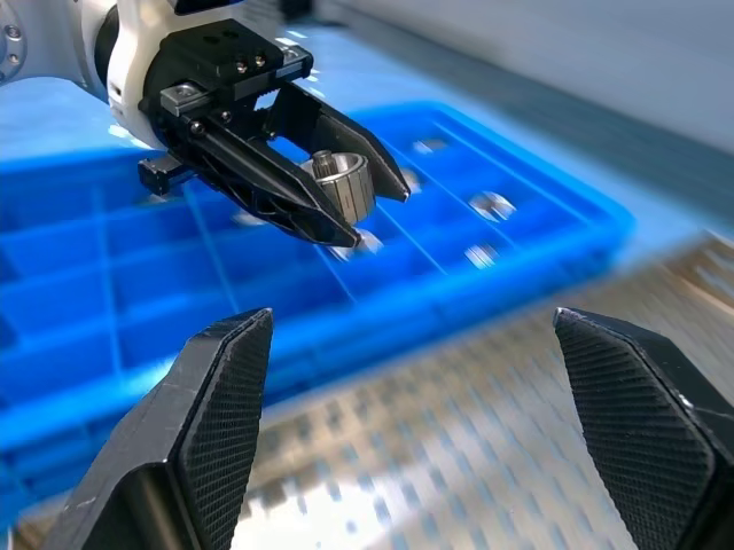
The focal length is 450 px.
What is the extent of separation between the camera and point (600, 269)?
0.297 m

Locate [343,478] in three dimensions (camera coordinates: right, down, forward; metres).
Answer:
(-0.007, 0.090, 0.200)

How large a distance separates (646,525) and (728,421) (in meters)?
0.022

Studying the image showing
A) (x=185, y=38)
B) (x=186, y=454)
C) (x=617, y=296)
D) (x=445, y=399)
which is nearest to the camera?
(x=186, y=454)

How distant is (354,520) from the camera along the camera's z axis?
7.39 inches

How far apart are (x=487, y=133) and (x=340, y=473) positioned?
0.278 metres

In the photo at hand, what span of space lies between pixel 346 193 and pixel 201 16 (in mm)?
98

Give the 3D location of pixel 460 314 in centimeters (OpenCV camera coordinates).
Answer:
(5.3, 2.0, 24.0)

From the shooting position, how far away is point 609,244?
0.881 ft

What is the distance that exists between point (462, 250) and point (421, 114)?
0.186 m

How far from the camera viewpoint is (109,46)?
189mm

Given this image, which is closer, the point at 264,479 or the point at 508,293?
the point at 264,479

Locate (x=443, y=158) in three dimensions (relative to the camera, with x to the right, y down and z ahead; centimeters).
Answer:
(7.0, -10.0, 38.1)

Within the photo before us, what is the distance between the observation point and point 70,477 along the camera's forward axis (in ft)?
0.551

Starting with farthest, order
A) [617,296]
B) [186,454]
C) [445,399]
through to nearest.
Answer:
1. [617,296]
2. [445,399]
3. [186,454]

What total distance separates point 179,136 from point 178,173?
1.19 inches

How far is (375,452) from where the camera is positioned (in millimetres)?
209

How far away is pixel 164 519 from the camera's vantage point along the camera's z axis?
60 mm

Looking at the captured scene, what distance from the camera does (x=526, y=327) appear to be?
0.869 ft

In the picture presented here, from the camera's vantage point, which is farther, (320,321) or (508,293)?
(508,293)

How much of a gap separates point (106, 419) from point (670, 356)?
0.559 ft

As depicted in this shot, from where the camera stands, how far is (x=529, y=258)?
238 mm

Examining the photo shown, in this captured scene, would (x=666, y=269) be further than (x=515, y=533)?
Yes
